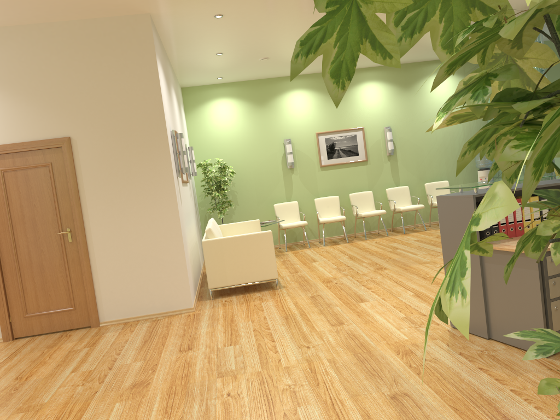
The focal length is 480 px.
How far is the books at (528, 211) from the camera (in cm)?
375.5
